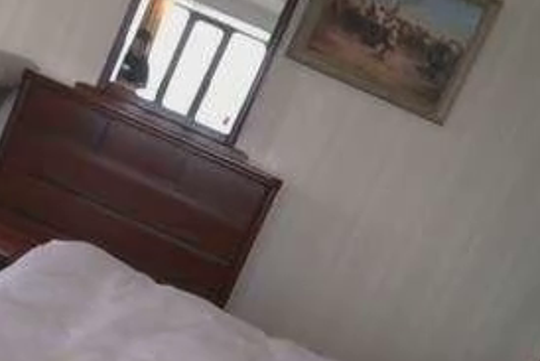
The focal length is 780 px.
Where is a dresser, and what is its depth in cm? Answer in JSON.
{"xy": [93, 168], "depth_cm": 330.1}
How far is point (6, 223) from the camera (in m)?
3.366
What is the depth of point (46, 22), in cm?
364.5
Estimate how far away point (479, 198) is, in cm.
367.3
